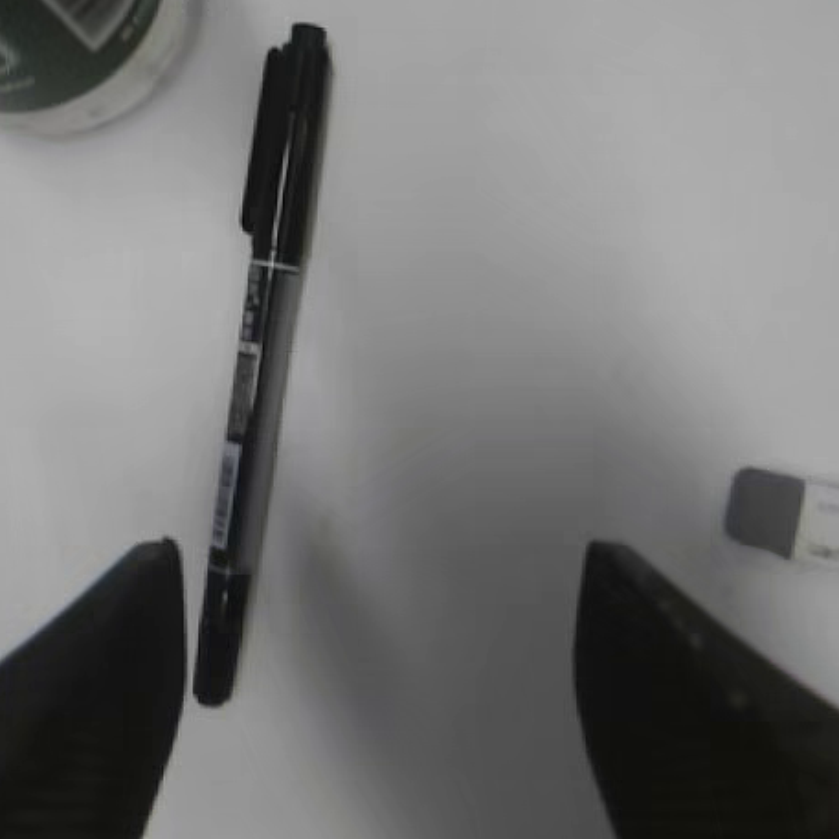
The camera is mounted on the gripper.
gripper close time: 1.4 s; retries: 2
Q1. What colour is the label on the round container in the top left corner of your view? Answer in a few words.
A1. Dark green

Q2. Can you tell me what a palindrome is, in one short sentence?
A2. A palindrome is a word or phrase that reads the same forwards and backwards.

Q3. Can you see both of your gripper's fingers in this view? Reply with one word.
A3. Yes

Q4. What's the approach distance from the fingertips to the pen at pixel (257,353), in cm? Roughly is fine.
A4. 7 cm

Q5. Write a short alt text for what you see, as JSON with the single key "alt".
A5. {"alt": "A capped pen lying on a pale surface, with part of a round container and a small block-shaped item at the edges"}

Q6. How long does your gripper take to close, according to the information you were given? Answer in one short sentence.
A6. My gripper takes 1.4 s to close.

